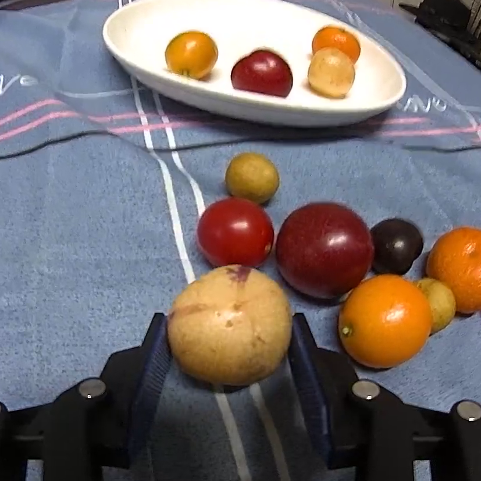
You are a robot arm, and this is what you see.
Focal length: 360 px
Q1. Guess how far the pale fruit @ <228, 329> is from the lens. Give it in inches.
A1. about 4.0 inches

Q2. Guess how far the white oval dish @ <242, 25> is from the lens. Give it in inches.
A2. about 13.0 inches

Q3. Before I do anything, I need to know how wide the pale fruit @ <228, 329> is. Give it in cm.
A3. about 3.9 centimeters

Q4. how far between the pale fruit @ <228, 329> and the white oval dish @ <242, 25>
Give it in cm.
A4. about 33.5 centimeters

